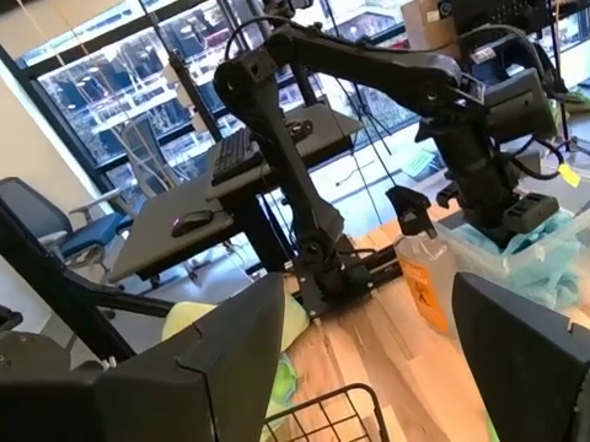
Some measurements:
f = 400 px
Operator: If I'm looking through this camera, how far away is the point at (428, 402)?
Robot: 0.46 m or so.
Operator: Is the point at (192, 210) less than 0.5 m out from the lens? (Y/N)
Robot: N
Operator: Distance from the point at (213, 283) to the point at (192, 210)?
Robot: I get 1.74 m.
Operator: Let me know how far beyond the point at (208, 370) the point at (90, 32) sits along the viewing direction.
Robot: Approximately 3.06 m.
